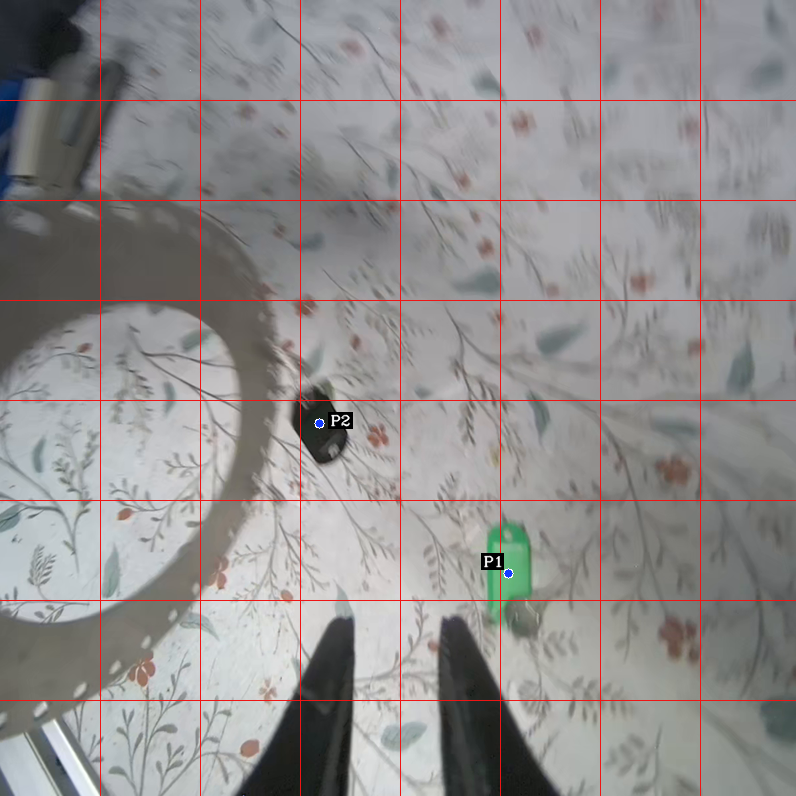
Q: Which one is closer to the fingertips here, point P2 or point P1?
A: Point P1.
